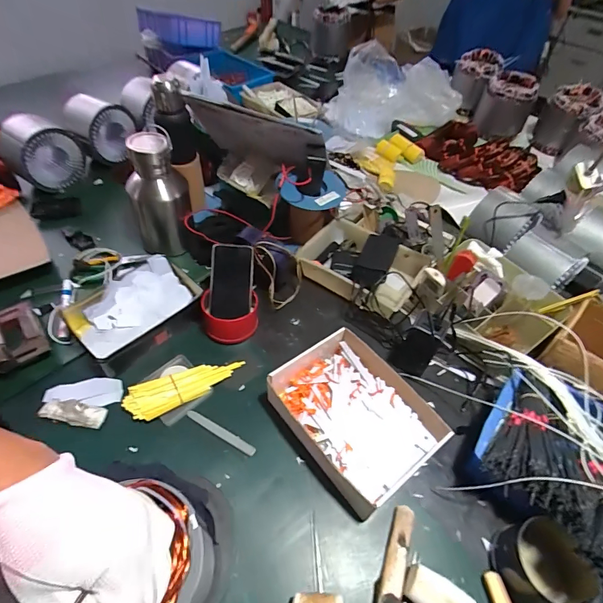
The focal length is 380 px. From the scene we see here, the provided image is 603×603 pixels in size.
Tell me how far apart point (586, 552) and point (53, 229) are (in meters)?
1.122

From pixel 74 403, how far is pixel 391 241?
0.657 m

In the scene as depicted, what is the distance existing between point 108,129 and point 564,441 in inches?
47.15

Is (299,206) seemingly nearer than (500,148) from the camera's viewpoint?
Yes

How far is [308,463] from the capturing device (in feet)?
1.941

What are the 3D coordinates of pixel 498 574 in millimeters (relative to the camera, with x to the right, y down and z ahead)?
(261, 363, 504)

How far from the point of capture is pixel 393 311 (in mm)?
744

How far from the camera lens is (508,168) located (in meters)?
1.076

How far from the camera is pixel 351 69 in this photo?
1.229 metres

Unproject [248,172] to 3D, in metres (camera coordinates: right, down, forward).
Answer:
(-0.132, -0.319, 0.940)

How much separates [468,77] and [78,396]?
59.03 inches

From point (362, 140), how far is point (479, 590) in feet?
3.553

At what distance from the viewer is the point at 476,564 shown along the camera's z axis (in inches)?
20.63

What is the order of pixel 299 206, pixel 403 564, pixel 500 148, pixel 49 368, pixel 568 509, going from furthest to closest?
pixel 500 148 → pixel 299 206 → pixel 49 368 → pixel 403 564 → pixel 568 509

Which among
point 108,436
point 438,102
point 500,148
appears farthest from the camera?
point 438,102

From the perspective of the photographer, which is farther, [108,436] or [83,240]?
[83,240]

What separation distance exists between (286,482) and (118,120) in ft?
3.184

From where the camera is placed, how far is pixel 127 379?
0.679 metres

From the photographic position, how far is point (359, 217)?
35.61 inches

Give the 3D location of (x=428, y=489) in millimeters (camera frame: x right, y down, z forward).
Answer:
(194, 287, 579)

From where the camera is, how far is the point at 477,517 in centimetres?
56.4

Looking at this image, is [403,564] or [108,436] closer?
[403,564]

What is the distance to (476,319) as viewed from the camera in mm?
695
